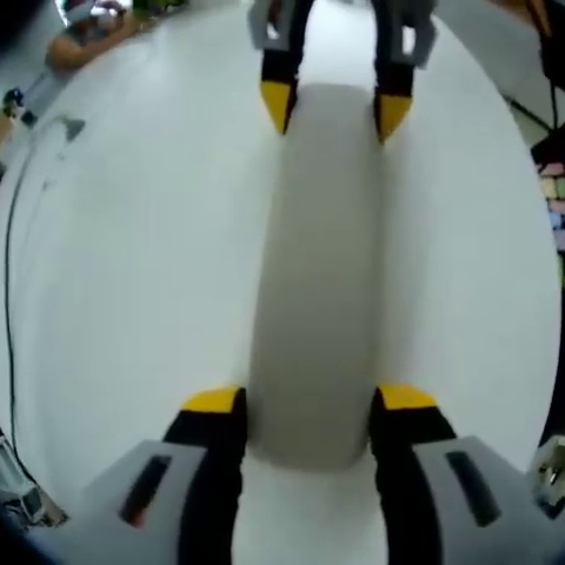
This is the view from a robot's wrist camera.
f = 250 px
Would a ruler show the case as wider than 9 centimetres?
no
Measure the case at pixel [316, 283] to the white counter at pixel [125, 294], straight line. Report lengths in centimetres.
12.9 centimetres
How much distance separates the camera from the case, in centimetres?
10.5 centimetres
